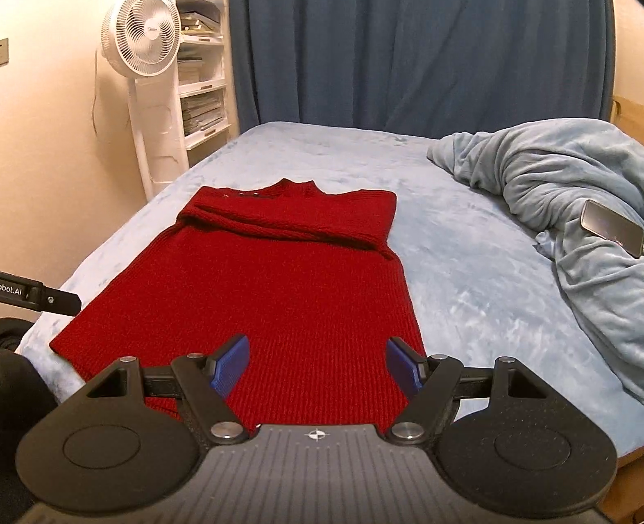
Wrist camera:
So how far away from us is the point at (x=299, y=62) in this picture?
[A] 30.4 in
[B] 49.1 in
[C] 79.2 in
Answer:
B
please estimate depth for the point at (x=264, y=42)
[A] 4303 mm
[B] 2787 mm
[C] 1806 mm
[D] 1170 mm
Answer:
D
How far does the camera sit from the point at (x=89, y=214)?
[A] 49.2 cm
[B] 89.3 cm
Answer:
B
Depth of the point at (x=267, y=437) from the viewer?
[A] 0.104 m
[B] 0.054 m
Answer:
B
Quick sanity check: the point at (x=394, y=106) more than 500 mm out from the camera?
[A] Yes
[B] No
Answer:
A
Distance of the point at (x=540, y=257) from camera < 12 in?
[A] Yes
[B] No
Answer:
B
